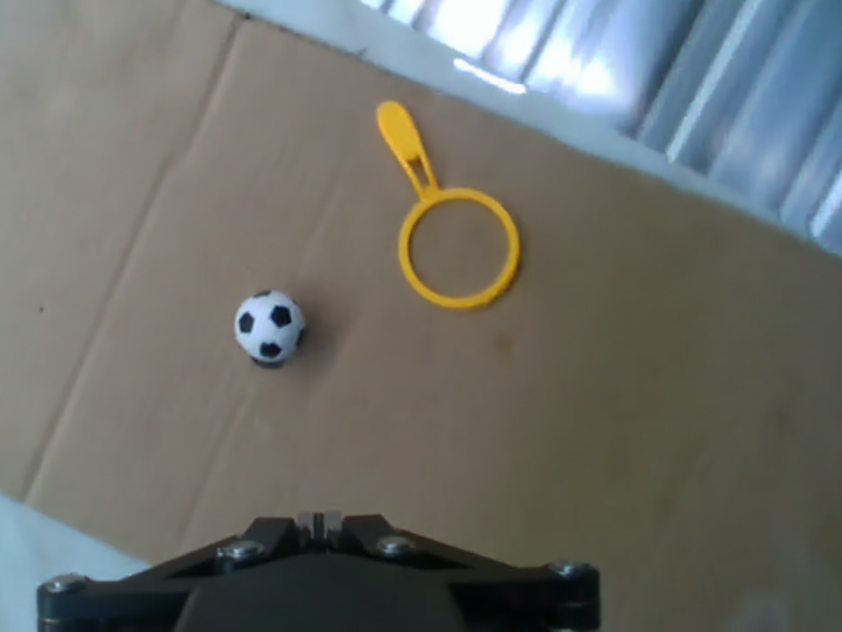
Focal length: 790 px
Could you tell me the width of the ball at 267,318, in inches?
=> Approx. 1.3 in
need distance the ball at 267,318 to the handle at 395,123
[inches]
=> Approx. 4.7 in
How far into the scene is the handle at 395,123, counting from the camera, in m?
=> Approx. 0.405 m
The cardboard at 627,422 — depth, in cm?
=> Approx. 40.0 cm
